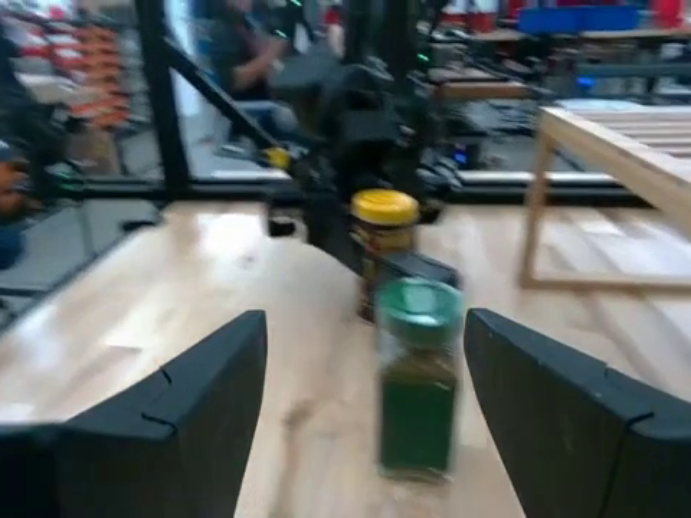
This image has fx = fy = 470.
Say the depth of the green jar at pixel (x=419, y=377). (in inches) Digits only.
9.2
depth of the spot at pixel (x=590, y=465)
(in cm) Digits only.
6.8
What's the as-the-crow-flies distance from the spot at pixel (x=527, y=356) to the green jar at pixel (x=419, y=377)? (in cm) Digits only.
15.6
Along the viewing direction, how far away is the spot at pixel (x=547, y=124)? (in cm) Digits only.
39.6
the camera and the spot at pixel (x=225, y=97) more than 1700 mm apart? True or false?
False.
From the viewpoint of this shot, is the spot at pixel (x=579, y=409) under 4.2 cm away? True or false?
False.
